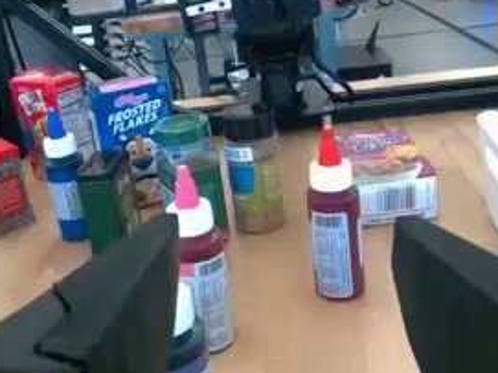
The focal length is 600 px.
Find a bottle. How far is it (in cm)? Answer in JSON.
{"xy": [199, 247], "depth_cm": 35.1}
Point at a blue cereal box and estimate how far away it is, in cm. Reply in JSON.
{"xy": [131, 100], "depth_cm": 56.4}
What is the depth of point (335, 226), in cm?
38.9
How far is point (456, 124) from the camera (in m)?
0.702
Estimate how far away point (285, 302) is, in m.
0.416
